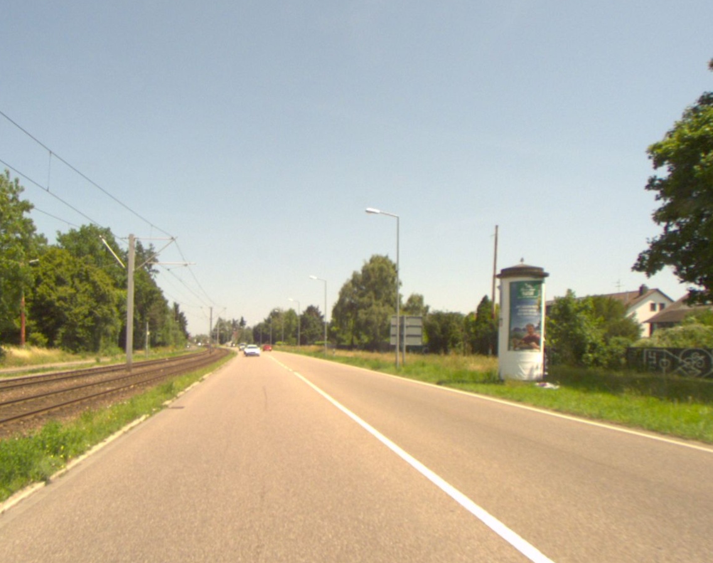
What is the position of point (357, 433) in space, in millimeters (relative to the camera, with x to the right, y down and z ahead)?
(-53, 2779, 10334)

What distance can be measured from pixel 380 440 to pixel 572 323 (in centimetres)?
3237

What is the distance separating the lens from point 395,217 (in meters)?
32.0

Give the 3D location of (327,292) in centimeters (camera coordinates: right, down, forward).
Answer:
(-366, 135, 6151)

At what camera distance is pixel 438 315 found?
186 feet

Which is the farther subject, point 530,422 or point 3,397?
point 3,397

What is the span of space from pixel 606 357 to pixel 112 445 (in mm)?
33814

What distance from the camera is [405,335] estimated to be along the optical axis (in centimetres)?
3594

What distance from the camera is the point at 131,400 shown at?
15.4m

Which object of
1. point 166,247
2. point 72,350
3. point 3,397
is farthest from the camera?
point 72,350

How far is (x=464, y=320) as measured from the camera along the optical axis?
50956mm

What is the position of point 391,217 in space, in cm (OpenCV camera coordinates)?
(151, -326, 3182)

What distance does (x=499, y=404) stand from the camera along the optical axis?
617 inches

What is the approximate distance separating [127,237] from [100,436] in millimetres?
22703

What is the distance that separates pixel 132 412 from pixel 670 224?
25.1m

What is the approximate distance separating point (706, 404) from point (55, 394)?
17997 mm

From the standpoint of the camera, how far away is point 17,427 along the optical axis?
997 centimetres

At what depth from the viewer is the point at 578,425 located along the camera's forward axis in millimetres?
12149

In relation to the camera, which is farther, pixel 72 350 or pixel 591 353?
pixel 72 350

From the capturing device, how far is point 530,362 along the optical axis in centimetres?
2048

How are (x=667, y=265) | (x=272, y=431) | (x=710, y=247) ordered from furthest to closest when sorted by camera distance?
(x=667, y=265)
(x=710, y=247)
(x=272, y=431)

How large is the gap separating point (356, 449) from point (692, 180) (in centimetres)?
1786

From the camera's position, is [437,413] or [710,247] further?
[710,247]
